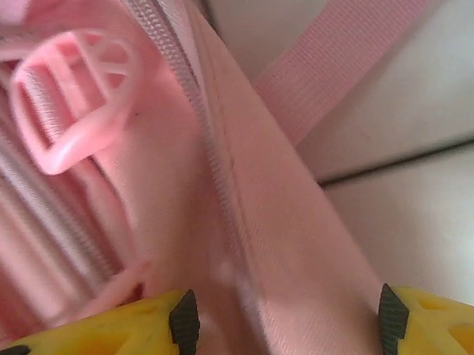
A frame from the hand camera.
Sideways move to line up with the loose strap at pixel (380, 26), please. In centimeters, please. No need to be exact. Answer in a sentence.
The arm's lateral step to align the jaws with the loose strap at pixel (380, 26) is 3 centimeters to the right.

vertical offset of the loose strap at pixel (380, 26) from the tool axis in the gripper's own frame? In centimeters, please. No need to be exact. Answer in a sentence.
For the arm to point straight at the loose strap at pixel (380, 26), its up/down shift in the gripper's own frame is 6 centimeters up.

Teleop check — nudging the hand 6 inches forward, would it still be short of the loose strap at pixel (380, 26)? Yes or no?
No

